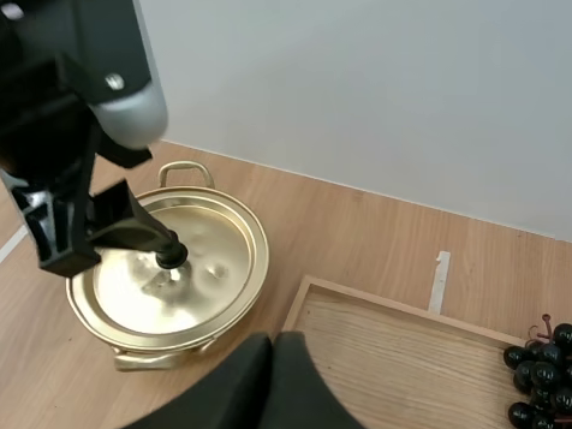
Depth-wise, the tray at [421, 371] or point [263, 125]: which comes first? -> The tray at [421, 371].
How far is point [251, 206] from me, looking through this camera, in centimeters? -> 54.4 centimeters.
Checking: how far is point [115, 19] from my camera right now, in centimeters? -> 21.6 centimeters.
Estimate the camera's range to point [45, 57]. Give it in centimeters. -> 21.1 centimeters.
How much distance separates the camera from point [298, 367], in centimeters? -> 9.5 centimeters.
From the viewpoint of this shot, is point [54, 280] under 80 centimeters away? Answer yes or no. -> Yes.
